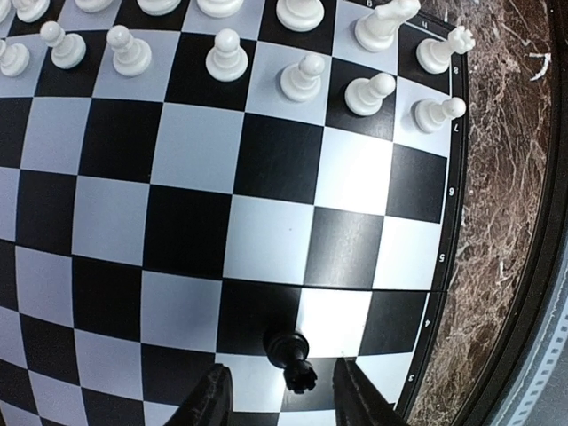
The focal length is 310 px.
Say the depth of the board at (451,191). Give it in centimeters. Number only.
12.8
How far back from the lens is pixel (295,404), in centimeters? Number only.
12.2
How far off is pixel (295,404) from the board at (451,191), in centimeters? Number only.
12.3
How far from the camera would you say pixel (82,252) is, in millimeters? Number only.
104
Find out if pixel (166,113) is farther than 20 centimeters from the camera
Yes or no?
no
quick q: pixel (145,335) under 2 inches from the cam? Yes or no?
no
